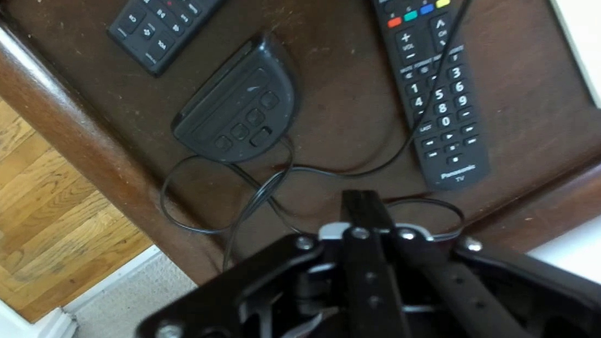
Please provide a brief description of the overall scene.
A dark brown wooden surface holds two black remote controls and a rounded black device with buttons, along with a tangle of black cable. A dark mechanical gripper extends into view from the bottom edge. Light wooden flooring and a pale textured patch are visible at the lower left.

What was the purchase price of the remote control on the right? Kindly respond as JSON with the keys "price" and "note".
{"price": null, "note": "The purchase price cannot be determined from the photo."}

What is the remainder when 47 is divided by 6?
The remainder is 5

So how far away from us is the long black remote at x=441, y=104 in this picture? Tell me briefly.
The camera sees the long black remote at x=441, y=104 at a depth of 29 centimeters.

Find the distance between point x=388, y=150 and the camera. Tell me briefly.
Point x=388, y=150 lies at roughly 33 centimeters from the camera.

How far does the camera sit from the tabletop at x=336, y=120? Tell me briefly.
From the viewpoint of this photo, the tabletop at x=336, y=120 is 32 centimeters away.

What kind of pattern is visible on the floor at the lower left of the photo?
Wood grain on planks

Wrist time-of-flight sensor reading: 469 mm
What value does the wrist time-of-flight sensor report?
469 mm

